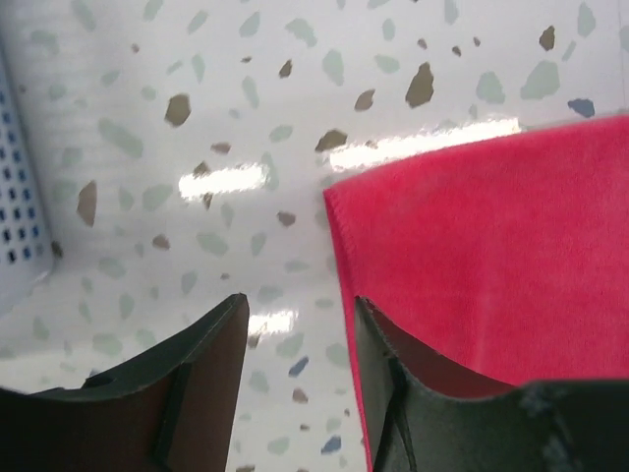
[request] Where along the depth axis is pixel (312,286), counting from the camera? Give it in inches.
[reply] 9.2 inches
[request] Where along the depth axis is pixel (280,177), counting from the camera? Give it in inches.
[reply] 8.9 inches
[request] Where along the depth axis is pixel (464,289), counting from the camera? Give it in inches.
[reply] 8.9 inches
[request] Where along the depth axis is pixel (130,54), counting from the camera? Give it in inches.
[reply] 8.6 inches
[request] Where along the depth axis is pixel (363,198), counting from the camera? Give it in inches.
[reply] 8.7 inches
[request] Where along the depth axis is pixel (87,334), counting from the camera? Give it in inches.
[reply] 9.6 inches
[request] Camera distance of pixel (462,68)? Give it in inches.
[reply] 8.4 inches
